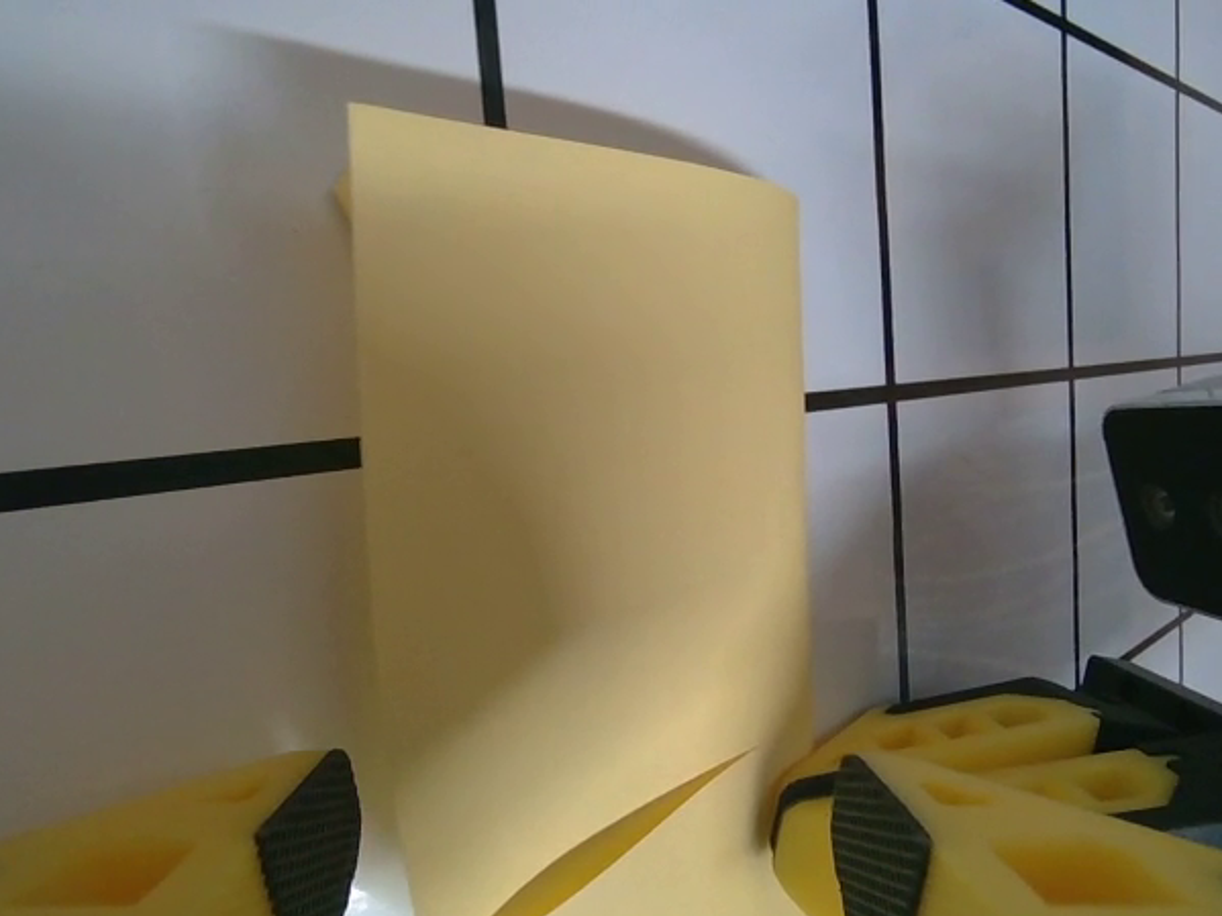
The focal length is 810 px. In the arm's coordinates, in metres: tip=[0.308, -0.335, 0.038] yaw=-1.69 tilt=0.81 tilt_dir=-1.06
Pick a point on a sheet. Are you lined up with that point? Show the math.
Sheet: pixel (568, 511)
Spot straight below the gripper: (479, 736)
Gap right in the picture ~ 0.015 m
Gap up in the picture ~ 0.032 m
Picture right, in the arm's axes = (cos(yaw), sin(yaw)) = (cos(-1.69), sin(-1.69)) = (-0.119, -0.993)
Picture up, in the arm's axes = (-sin(yaw), cos(yaw)) = (0.993, -0.119)
Move = gap right * picture right + gap up * picture up = 0.015 * (-0.119, -0.993) + 0.032 * (0.993, -0.119) = (0.030, -0.019) m
New position = tip + move = (0.308, -0.335) + (0.030, -0.019) = (0.338, -0.354) m
Length of the move = sqrt(0.030**2 + (-0.019)**2) = 0.036 m
Lined up (within 0.02 m)? 0.036 >= 0.02, so no
